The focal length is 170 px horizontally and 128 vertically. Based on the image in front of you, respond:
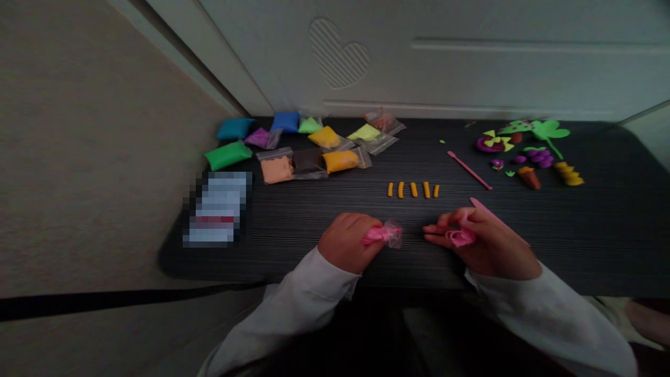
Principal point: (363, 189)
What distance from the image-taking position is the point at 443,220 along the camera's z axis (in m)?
0.204

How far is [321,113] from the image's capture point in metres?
0.325

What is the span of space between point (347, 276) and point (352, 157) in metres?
0.211

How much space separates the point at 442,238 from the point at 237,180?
332 mm

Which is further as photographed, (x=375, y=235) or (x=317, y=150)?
(x=317, y=150)

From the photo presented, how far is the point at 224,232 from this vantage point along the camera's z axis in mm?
233

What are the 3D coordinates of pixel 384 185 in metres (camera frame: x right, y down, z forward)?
(0.034, -0.009, 0.269)

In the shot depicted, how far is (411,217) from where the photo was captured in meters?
0.249

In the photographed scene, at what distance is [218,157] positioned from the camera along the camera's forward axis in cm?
27.3

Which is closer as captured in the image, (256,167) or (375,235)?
(375,235)

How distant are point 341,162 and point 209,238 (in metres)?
0.235

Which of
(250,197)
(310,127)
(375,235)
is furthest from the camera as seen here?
(310,127)

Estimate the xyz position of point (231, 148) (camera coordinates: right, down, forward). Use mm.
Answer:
(-217, -90, 274)

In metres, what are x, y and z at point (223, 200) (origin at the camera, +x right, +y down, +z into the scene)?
(-0.228, 0.023, 0.271)

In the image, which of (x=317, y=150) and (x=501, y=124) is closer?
(x=317, y=150)

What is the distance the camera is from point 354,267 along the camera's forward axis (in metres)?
0.178

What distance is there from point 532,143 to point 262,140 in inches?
19.45

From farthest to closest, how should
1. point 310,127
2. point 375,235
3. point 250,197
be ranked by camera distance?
point 310,127 > point 250,197 > point 375,235

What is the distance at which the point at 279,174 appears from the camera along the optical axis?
26.6cm

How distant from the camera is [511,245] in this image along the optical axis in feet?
0.507

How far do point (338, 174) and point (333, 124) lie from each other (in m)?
0.220

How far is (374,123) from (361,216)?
0.228 metres

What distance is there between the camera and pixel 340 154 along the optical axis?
266mm
